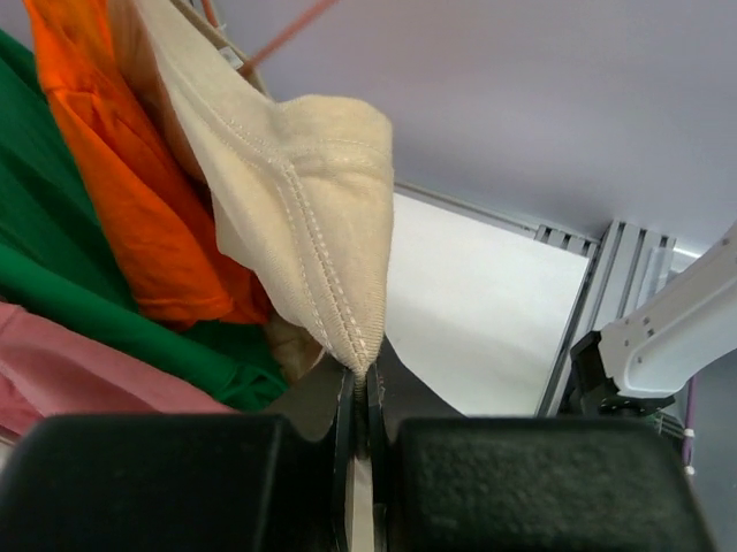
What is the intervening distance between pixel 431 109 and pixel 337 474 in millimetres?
693

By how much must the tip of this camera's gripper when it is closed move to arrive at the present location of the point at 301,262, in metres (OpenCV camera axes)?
(-0.017, -0.024, -0.028)

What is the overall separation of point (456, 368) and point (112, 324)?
1.336ft

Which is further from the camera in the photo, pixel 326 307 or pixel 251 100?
pixel 251 100

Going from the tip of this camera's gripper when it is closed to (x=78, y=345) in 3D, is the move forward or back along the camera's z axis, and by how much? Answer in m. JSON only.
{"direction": "forward", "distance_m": 0.069}

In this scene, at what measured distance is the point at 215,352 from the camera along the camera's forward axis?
1.131 feet

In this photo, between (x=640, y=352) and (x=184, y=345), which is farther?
(x=640, y=352)

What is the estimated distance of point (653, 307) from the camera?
0.348 m

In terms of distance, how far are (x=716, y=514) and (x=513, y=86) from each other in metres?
0.540

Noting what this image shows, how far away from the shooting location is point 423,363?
0.568 metres

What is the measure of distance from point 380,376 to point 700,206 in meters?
0.674

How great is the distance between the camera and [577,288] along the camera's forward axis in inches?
24.24

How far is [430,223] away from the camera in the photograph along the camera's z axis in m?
0.699

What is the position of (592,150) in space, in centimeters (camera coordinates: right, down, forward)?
(30.0, -17.6, 60.2)

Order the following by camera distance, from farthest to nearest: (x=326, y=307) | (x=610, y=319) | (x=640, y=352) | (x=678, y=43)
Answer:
(x=610, y=319) > (x=678, y=43) > (x=640, y=352) > (x=326, y=307)

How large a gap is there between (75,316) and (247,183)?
168 millimetres

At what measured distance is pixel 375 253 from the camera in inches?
4.79

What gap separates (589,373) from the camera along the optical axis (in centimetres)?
41.6

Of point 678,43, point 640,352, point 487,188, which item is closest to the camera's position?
point 640,352

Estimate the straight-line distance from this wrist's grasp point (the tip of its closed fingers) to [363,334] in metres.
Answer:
0.040

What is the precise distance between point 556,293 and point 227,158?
56.4 cm

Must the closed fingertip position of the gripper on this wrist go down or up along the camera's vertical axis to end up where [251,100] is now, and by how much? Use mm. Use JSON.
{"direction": "up", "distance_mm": 77}

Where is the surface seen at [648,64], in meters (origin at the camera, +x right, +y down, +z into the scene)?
(0.311, -0.241, 0.496)

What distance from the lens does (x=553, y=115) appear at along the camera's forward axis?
1.939 feet

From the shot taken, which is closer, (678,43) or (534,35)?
(678,43)

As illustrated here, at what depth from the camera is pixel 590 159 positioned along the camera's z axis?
2.014 feet

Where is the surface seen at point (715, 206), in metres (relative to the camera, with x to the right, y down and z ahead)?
(0.455, -0.097, 0.584)
